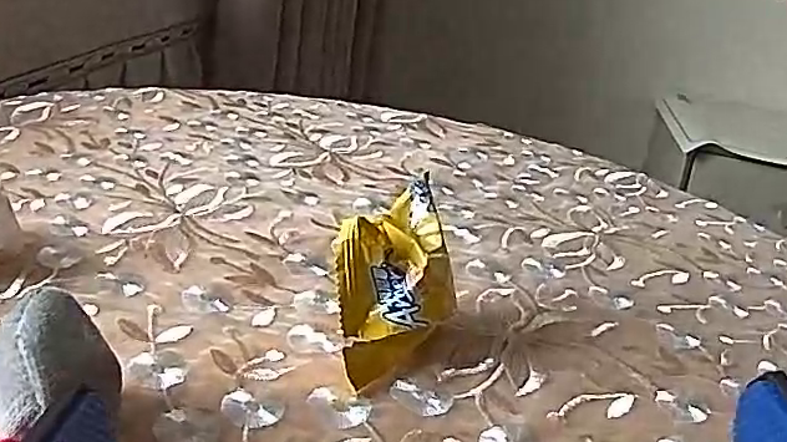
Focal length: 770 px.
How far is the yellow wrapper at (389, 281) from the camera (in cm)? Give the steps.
Real size ≈ 4.8 cm
Opposite edges: (335, 288), (451, 274)
Size in pixels = √((451 - 335)² + (288 - 274)²) = 117 px
Depth = focal length × real size / size in pixels = 770 × 4.8 / 117 = 31.6 cm
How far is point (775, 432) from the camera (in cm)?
9.8
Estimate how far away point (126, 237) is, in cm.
38.7
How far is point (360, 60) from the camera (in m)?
1.364
